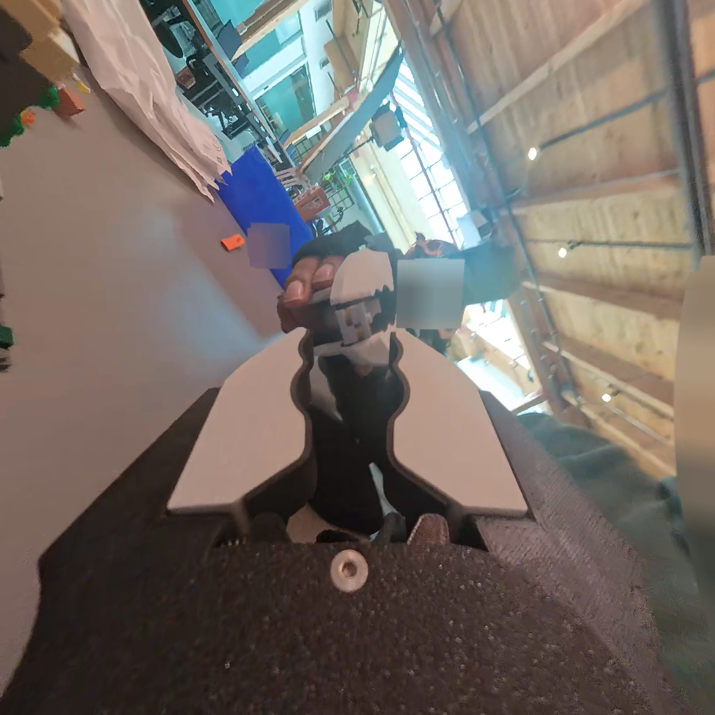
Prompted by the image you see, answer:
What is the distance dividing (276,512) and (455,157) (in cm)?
571.0

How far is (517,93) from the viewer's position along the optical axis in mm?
3254

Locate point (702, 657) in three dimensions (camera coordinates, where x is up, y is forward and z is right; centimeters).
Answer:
(-18.9, 20.1, 21.6)

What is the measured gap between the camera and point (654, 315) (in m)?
3.194

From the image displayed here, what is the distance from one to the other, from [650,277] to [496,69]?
9.685ft

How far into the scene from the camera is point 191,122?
0.449 metres

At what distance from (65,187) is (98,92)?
209 millimetres

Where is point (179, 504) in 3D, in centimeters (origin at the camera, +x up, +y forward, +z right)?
(-2.9, 6.1, -3.5)

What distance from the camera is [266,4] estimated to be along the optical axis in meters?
3.910

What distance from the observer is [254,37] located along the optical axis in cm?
406.7

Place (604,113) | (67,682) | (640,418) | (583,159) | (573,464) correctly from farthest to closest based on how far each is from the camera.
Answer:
(640,418), (583,159), (604,113), (573,464), (67,682)

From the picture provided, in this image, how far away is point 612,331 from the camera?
4167 millimetres

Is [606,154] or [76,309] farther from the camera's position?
[606,154]

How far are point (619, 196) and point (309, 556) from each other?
151.41 inches

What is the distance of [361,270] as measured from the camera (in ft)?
0.538

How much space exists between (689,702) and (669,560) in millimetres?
82

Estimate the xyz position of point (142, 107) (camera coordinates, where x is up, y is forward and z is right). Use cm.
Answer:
(25.9, 32.1, -22.4)

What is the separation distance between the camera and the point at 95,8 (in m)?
0.347

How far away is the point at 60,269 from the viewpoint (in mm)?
168

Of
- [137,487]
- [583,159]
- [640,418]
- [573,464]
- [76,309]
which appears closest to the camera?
[137,487]

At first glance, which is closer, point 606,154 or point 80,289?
point 80,289

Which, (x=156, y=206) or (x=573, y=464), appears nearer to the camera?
(x=156, y=206)

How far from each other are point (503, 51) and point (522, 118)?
0.701 m
